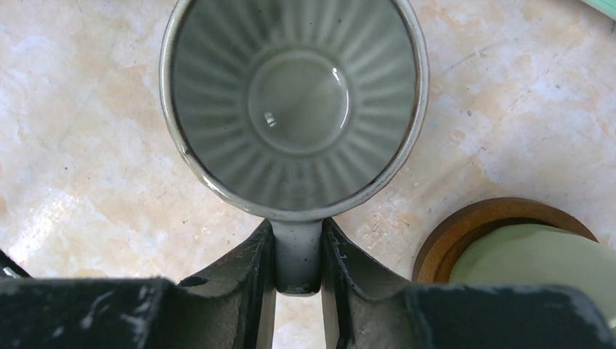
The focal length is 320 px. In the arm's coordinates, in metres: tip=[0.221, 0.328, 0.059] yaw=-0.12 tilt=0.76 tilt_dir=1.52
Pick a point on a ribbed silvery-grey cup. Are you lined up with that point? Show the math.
Ribbed silvery-grey cup: at (294, 94)
Going straight down, the gripper lands at: (300, 220)
Offset right in the picture ≈ -0.002 m
Offset up in the picture ≈ 0.058 m
Picture right, in the arm's axes = (cos(yaw), sin(yaw)) = (cos(-0.12), sin(-0.12)) = (0.993, -0.120)
Picture up, in the arm's axes = (-sin(yaw), cos(yaw)) = (0.120, 0.993)
Move = offset right * picture right + offset up * picture up = -0.002 * (0.993, -0.120) + 0.058 * (0.120, 0.993) = (0.005, 0.058) m
Goal = tip + move = (0.221, 0.328) + (0.005, 0.058) = (0.226, 0.386) m
Length of the move = sqrt(0.005^2 + 0.058^2) = 0.058 m
Lined up (within 0.02 m)? 0.058 >= 0.02, so no
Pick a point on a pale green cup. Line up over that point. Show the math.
Pale green cup: at (537, 262)
Going straight down, the gripper lands at: (300, 220)
Offset right in the picture ≈ 0.104 m
Offset up in the picture ≈ -0.014 m
Picture right, in the arm's axes = (cos(yaw), sin(yaw)) = (cos(-0.12), sin(-0.12)) = (0.993, -0.120)
Picture up, in the arm's axes = (-sin(yaw), cos(yaw)) = (0.120, 0.993)
Move = offset right * picture right + offset up * picture up = 0.104 * (0.993, -0.120) + (-0.014) * (0.120, 0.993) = (0.102, -0.026) m
Goal = tip + move = (0.221, 0.328) + (0.102, -0.026) = (0.323, 0.302) m
Length of the move = sqrt(0.102^2 + (-0.026)^2) = 0.105 m
Already lined up (within 0.02 m)? 0.105 >= 0.02, so no
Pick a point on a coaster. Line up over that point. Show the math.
Coaster: at (472, 222)
Going straight down, the gripper lands at: (300, 220)
Offset right in the picture ≈ 0.096 m
Offset up in the picture ≈ -0.008 m
Picture right, in the arm's axes = (cos(yaw), sin(yaw)) = (cos(-0.12), sin(-0.12)) = (0.993, -0.120)
Picture up, in the arm's axes = (-sin(yaw), cos(yaw)) = (0.120, 0.993)
Move = offset right * picture right + offset up * picture up = 0.096 * (0.993, -0.120) + (-0.008) * (0.120, 0.993) = (0.094, -0.019) m
Goal = tip + move = (0.221, 0.328) + (0.094, -0.019) = (0.315, 0.309) m
Length of the move = sqrt(0.094^2 + (-0.019)^2) = 0.096 m
Already lined up (within 0.02 m)? 0.096 >= 0.02, so no
